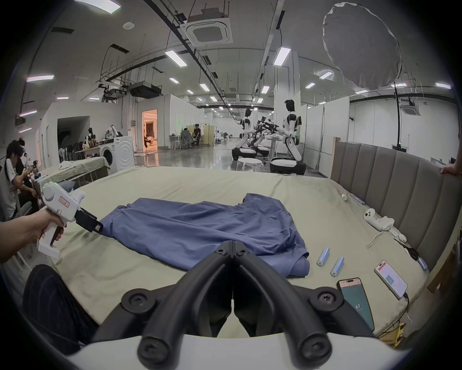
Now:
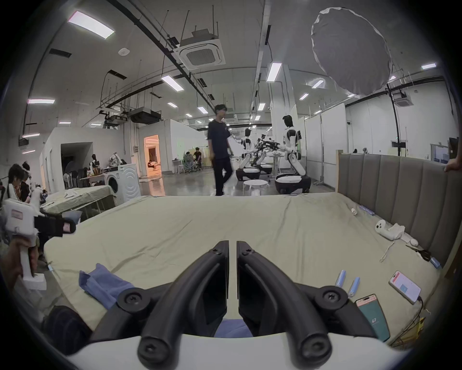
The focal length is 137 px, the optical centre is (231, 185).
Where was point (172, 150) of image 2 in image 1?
[170, 126]
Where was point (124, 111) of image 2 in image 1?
[124, 84]
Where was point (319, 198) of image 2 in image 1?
[311, 181]
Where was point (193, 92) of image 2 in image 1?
[196, 68]
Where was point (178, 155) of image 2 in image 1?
[176, 131]
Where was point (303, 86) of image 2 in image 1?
[311, 75]
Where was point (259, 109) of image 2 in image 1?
[263, 92]
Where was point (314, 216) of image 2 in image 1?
[303, 195]
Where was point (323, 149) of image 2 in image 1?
[322, 139]
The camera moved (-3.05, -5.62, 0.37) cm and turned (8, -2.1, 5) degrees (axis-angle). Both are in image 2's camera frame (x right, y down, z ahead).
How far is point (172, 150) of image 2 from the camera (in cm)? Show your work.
Match in image 1: (170, 126)
Lens distortion: too large to triangulate
Depth ≈ 695.8 cm
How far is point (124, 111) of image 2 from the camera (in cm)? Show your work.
Match in image 1: (124, 84)
Lens distortion: too large to triangulate
Depth ≈ 512.7 cm
